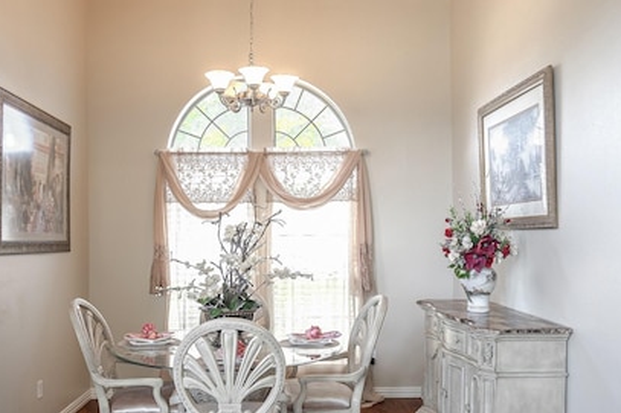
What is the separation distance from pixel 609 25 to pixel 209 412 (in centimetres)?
260

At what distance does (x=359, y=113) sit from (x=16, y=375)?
338 cm

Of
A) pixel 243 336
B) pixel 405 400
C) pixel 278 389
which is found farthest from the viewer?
pixel 405 400

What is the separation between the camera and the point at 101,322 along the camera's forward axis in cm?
325

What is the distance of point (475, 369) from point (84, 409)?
311cm

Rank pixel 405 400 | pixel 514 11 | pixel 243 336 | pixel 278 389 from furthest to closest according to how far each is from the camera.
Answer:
pixel 405 400, pixel 514 11, pixel 243 336, pixel 278 389

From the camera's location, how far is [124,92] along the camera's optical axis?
4599 mm

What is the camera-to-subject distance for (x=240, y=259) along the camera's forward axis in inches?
115

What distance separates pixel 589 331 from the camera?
257cm

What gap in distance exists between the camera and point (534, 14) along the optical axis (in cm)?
328

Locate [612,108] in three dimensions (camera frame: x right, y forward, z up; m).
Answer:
(1.36, 2.51, 0.43)

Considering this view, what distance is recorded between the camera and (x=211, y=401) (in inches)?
104

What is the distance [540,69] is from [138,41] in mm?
3260

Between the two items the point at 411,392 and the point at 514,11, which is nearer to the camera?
the point at 514,11

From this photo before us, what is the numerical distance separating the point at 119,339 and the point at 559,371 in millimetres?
3369

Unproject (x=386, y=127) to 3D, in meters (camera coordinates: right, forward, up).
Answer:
(0.66, 4.75, 0.69)

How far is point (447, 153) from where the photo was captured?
15.7 feet

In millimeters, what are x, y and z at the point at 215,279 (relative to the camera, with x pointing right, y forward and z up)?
(-523, 2819, -405)

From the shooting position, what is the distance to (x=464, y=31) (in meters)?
4.51

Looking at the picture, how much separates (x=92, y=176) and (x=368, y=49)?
268cm

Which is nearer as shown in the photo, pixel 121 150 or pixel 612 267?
pixel 612 267

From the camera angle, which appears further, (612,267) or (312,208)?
(312,208)

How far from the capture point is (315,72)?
15.6ft
